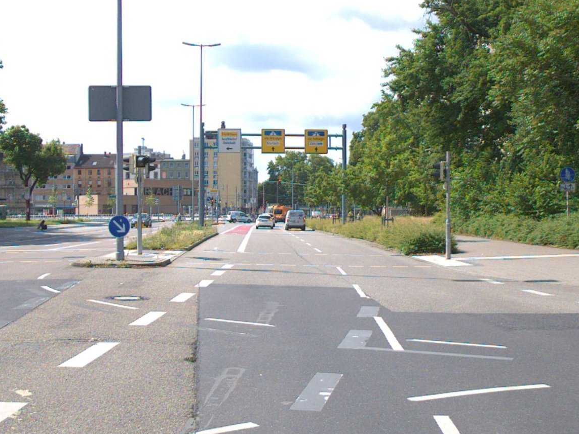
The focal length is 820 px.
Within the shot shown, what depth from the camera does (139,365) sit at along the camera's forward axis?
8016mm

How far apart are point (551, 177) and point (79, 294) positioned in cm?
2875

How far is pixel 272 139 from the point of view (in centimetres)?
6120

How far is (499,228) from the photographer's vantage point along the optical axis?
40548 mm

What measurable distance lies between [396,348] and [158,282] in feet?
28.6

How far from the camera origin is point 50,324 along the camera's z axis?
10.6 metres

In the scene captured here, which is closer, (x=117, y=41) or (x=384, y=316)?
(x=384, y=316)

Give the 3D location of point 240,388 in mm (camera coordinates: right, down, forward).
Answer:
(-423, 1398, 7016)

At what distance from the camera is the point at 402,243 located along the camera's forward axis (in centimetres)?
3164

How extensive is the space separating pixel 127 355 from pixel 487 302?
7.59 metres

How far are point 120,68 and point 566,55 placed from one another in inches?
773

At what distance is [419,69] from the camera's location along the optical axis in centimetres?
4878

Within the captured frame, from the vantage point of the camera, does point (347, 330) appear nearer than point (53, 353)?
No

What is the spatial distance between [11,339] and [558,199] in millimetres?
31109

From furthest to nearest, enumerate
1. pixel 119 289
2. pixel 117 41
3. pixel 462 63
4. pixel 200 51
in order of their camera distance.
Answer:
pixel 200 51
pixel 462 63
pixel 117 41
pixel 119 289

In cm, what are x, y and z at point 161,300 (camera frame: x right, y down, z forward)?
(-216, 132, 1373)

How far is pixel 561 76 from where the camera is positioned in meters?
33.8

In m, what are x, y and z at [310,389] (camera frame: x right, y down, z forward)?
(0.17, 1.40, 6.97)

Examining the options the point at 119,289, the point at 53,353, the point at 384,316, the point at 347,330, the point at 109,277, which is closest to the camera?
the point at 53,353

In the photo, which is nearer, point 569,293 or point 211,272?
point 569,293

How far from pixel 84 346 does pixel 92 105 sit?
48.6 ft

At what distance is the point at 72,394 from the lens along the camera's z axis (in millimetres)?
6763

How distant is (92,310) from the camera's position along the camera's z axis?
39.8 ft
